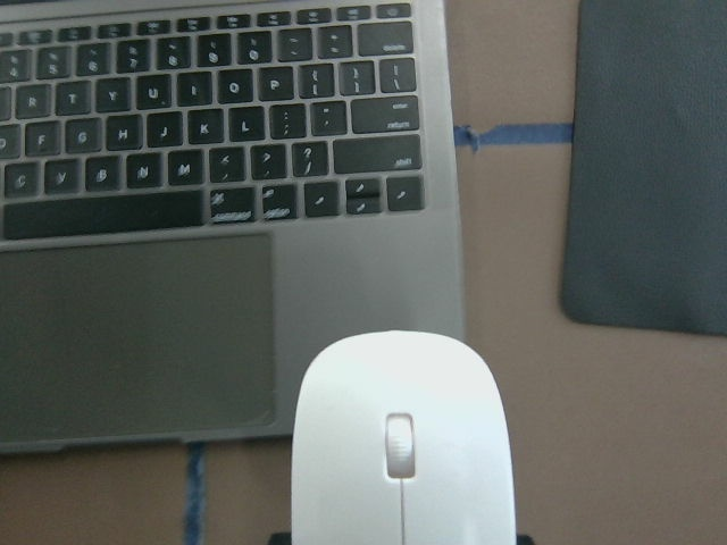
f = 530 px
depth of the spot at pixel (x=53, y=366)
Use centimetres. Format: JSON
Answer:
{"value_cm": 23.8}
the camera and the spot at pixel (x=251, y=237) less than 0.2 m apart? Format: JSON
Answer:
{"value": false}
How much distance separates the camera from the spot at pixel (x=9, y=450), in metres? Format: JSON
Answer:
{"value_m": 0.235}
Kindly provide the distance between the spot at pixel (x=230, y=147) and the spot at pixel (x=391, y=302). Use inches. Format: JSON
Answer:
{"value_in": 4.1}
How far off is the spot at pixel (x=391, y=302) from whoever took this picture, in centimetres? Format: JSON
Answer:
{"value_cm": 24.0}
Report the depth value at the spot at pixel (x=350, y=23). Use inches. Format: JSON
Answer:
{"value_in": 10.0}
